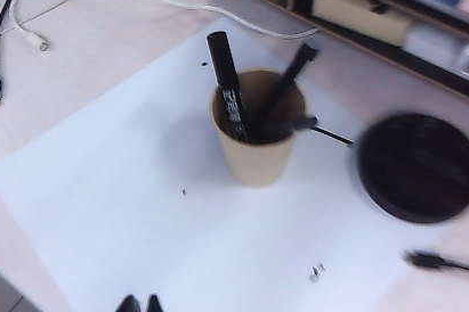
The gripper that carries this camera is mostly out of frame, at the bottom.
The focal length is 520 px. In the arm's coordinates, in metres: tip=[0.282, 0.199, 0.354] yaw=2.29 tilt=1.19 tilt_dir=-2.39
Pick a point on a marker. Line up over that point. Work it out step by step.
Marker: at (227, 101)
Where the gripper would land: below the picture
Offset right in the picture: about 0.013 m
Offset up in the picture: about 0.217 m
Picture right, in the arm's axes = (cos(yaw), sin(yaw)) = (cos(2.29), sin(2.29)) = (-0.659, 0.752)
Picture up, in the arm's axes = (-sin(yaw), cos(yaw)) = (-0.752, -0.659)
Move = offset right * picture right + offset up * picture up = 0.013 * (-0.659, 0.752) + 0.217 * (-0.752, -0.659) = (-0.172, -0.133) m
New position = tip + move = (0.282, 0.199) + (-0.172, -0.133) = (0.110, 0.066) m
Length of the move = sqrt((-0.172)^2 + (-0.133)^2) = 0.217 m
Lined up before moving (within 0.02 m)? 0.217 >= 0.02, so no
